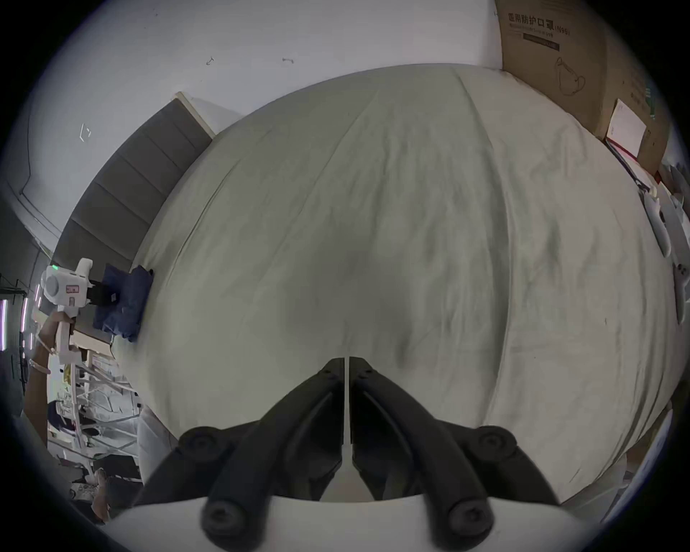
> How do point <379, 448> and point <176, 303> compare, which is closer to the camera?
Point <379, 448>.
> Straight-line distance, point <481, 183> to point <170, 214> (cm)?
74.7 centimetres.
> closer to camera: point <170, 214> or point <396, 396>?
Point <396, 396>.
